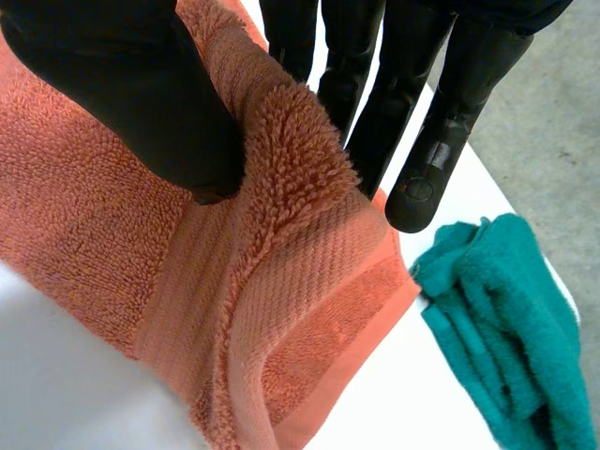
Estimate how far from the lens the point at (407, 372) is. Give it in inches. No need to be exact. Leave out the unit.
10
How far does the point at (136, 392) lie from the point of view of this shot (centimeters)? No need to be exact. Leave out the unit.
15
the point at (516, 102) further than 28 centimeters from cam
yes
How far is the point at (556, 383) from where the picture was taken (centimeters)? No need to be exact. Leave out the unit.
26
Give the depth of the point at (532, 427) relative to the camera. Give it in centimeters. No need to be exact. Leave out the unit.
29
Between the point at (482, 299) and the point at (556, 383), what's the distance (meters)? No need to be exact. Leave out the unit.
0.08
